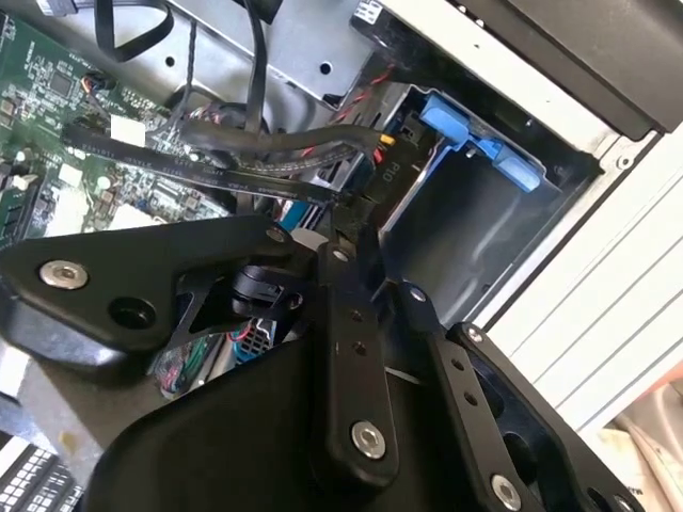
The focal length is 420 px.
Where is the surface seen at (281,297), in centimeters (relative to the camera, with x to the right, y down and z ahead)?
(-1.6, 1.1, 11.2)

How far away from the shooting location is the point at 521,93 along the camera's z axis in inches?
4.93

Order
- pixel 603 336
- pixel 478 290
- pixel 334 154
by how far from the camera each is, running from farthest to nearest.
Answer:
pixel 603 336 → pixel 478 290 → pixel 334 154

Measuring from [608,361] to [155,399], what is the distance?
0.419 metres

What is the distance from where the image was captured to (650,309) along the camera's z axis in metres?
0.355

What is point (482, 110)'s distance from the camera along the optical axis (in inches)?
5.48

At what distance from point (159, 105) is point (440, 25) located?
209 mm

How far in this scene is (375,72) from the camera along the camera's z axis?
18.6cm

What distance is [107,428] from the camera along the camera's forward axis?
60 millimetres

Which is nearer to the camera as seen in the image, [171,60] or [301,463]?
[301,463]

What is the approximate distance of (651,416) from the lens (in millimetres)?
599

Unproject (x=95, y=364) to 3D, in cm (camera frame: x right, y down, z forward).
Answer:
(-3.7, 1.6, 6.3)

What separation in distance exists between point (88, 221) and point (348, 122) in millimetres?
211

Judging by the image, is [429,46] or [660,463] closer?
[429,46]

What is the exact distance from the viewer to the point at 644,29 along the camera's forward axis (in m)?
0.119

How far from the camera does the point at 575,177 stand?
5.71 inches

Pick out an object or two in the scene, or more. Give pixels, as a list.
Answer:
- flat black disk wire [215,172]

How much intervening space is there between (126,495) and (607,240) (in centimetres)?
36.7
